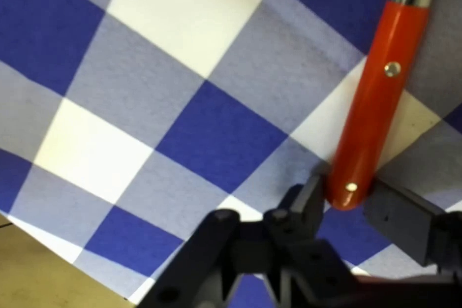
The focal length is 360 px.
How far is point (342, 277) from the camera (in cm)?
8.9
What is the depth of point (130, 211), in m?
0.189
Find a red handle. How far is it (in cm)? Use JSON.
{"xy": [403, 19], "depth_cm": 11.8}
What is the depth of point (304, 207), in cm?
13.2
